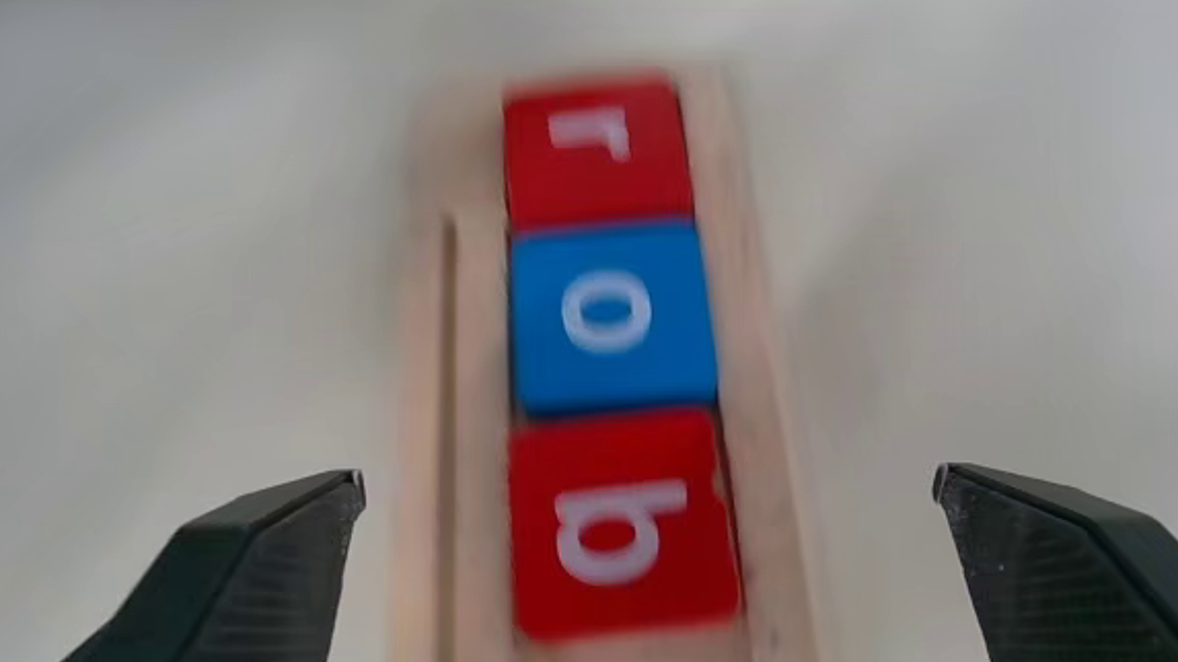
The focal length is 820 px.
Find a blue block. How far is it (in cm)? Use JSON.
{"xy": [611, 303], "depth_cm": 12.9}
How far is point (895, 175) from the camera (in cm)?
14.6
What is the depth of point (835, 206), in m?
0.144
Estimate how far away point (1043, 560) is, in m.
0.079
